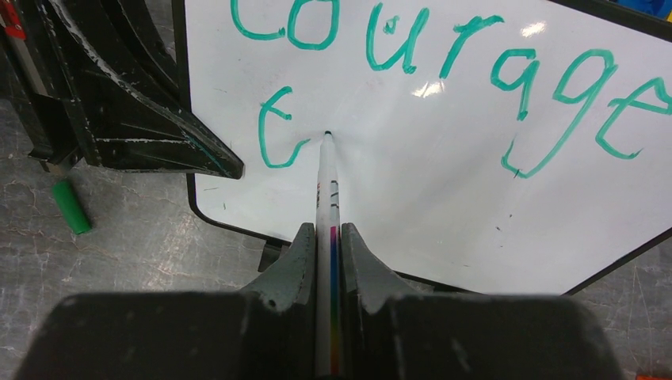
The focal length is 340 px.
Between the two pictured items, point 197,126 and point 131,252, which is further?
point 131,252

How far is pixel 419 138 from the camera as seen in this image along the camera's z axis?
0.184m

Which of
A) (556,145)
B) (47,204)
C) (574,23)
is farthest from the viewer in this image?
(47,204)

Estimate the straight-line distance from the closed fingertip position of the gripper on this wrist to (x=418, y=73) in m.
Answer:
0.084

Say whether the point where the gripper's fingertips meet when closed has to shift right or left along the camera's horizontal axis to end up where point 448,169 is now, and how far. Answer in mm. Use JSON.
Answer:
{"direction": "right", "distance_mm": 67}

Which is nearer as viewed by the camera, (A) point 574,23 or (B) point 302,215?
(A) point 574,23

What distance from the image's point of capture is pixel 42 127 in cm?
16.8

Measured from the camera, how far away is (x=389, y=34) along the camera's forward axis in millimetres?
149

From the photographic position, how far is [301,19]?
5.88 inches

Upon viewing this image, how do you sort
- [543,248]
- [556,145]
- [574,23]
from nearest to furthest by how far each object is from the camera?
[574,23], [556,145], [543,248]

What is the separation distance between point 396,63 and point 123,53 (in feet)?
0.428

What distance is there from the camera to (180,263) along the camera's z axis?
28.0 cm

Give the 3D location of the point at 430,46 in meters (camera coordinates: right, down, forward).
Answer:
(0.042, -0.064, 0.150)

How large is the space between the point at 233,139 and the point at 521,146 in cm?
16.0

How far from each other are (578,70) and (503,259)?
14.1 centimetres

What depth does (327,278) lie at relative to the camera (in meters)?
0.111

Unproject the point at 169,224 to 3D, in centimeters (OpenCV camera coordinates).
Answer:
(-13.5, 2.7, 28.0)

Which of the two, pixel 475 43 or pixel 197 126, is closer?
pixel 475 43

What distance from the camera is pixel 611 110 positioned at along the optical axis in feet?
0.519

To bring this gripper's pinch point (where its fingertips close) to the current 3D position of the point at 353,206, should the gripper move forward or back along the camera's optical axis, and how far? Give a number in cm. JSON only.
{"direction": "forward", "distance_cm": 8.0}

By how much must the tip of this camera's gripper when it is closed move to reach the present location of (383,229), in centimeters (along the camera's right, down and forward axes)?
(3.6, 1.0, 9.2)

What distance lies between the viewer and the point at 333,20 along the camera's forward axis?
0.148 meters

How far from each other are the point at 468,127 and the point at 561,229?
0.336ft

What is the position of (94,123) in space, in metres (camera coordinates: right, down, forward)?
(-0.126, -0.036, 0.179)

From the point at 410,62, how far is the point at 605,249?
185mm

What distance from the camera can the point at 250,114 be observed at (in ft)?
0.616

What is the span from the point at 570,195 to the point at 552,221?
2.3 centimetres
